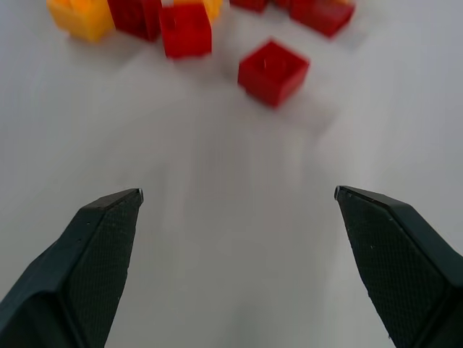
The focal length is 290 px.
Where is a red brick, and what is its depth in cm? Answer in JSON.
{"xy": [274, 69], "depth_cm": 18.2}
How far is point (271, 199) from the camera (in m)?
0.161
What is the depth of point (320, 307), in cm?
12.6
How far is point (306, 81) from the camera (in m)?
0.209
